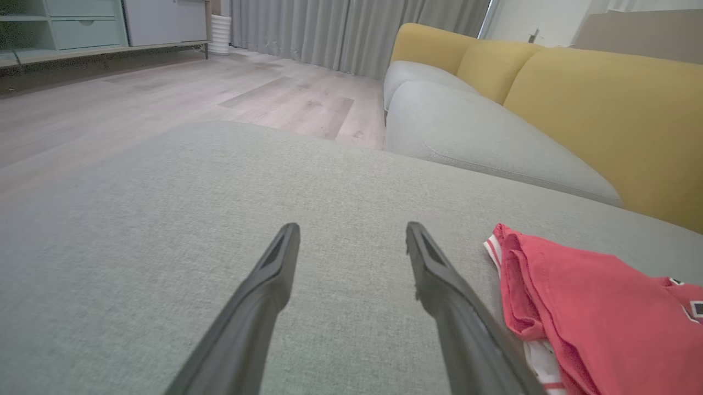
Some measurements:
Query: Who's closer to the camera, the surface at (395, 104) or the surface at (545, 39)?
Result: surface at (395, 104)
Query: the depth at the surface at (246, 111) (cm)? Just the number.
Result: 154
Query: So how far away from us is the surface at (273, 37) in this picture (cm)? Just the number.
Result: 331
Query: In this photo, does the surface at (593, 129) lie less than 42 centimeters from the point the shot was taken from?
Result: No.
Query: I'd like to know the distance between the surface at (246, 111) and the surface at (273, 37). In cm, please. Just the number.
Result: 242
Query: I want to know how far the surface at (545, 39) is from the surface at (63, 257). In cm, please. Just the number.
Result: 245
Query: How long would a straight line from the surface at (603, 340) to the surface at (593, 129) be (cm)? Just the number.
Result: 97
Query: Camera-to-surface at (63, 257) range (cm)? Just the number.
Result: 18
